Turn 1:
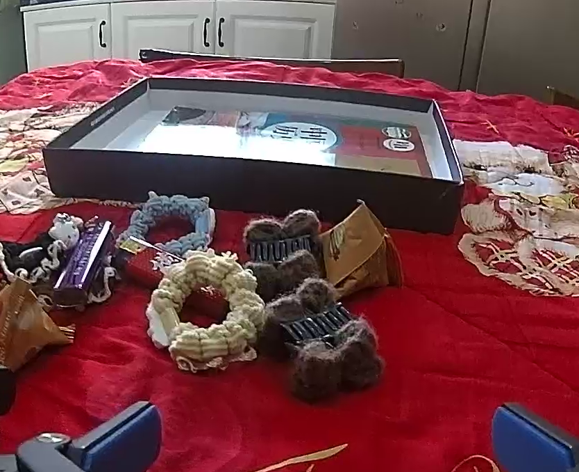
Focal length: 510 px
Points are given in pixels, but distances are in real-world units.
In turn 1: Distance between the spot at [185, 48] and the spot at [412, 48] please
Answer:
approx. 90.7 centimeters
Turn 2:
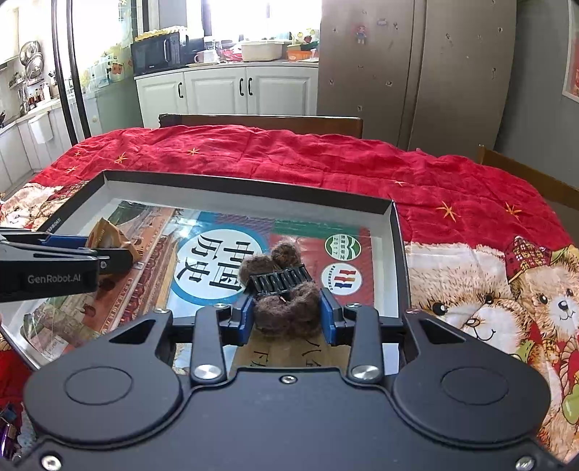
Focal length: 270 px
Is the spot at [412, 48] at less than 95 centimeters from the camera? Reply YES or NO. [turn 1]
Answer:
NO
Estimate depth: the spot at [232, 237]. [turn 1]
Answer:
approx. 34.2 centimeters
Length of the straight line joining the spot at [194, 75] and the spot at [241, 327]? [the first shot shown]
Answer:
approx. 54.9 centimeters
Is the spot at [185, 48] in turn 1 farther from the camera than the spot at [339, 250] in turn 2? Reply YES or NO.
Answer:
YES
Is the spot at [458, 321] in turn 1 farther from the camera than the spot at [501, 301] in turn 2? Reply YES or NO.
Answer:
YES
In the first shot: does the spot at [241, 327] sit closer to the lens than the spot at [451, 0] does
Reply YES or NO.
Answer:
YES
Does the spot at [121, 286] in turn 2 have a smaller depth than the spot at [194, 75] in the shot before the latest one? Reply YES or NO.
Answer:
YES
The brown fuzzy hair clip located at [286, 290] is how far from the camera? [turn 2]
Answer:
approx. 13.4 centimeters
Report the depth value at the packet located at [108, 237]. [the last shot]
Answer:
approx. 17.2 centimeters
